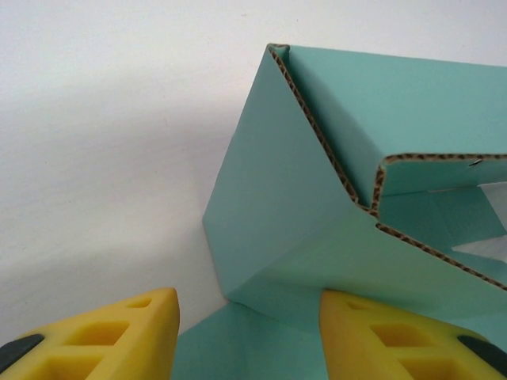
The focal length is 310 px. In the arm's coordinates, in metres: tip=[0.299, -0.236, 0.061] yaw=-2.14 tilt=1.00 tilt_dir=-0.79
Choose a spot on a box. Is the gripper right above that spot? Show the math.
Box: at (277, 206)
Spot straight below the gripper: (222, 321)
Offset right in the picture ≈ -0.005 m (as if seen from straight overhead; perspective puts the point's pixel right of the landing spot)
Offset up in the picture ≈ 0.018 m
Picture right, in the arm's axes = (cos(yaw), sin(yaw)) = (cos(-2.14), sin(-2.14)) = (-0.539, -0.842)
Picture up, in the arm's axes = (-sin(yaw), cos(yaw)) = (0.842, -0.539)
Move = offset right × picture right + offset up × picture up = -0.005 × (-0.539, -0.842) + 0.018 × (0.842, -0.539) = (0.018, -0.005) m
New position = tip + move = (0.299, -0.236) + (0.018, -0.005) = (0.317, -0.241) m
Distance to move = √(0.018² + (-0.005)²) = 0.019 m
Lined up (within 0.02 m)? 0.019 < 0.02, so yes
